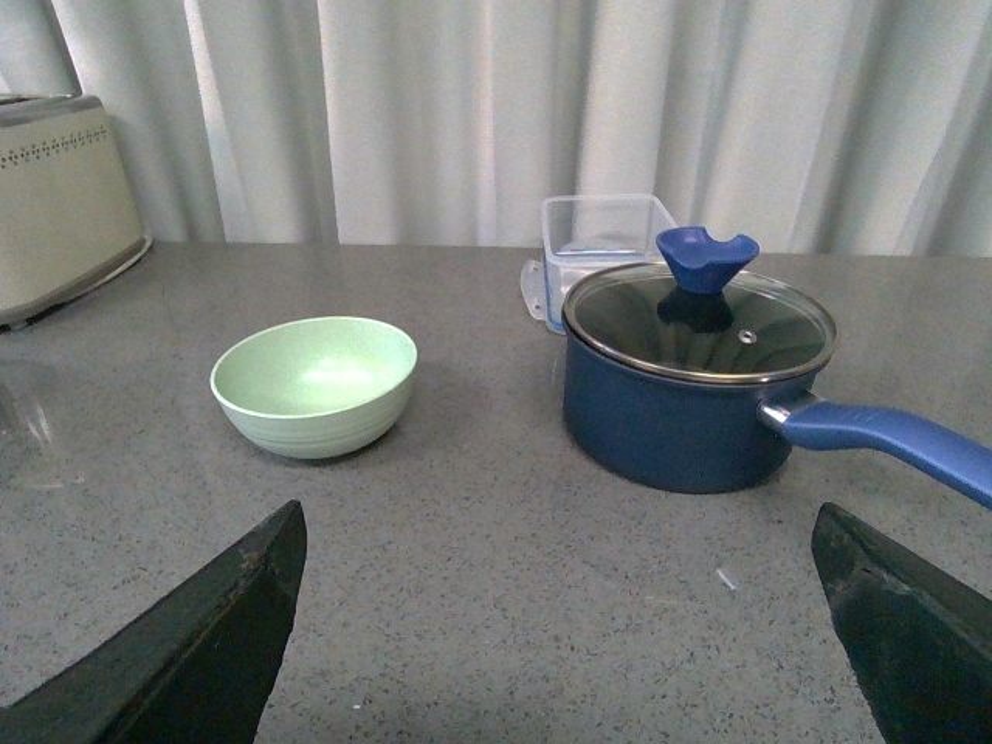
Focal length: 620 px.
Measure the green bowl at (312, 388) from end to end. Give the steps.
Actual size ≈ 12.5 cm
Endpoints: (211, 387), (411, 387)
Apparent size = 411 - 211 = 200 px
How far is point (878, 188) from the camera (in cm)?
73.3
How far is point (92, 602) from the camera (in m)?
0.312
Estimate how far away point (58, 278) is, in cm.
60.8
